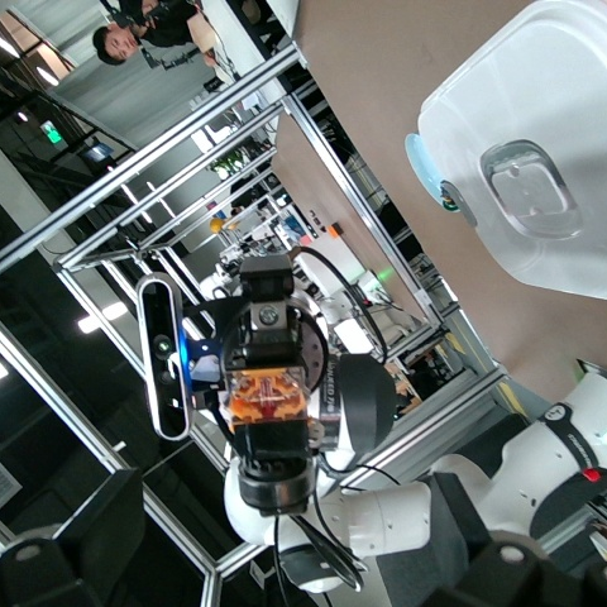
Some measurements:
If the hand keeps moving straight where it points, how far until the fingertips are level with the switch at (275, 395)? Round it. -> 2 inches
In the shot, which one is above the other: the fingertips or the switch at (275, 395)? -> the switch at (275, 395)
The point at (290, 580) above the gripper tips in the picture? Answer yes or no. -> no
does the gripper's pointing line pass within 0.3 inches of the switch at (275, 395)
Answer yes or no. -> no
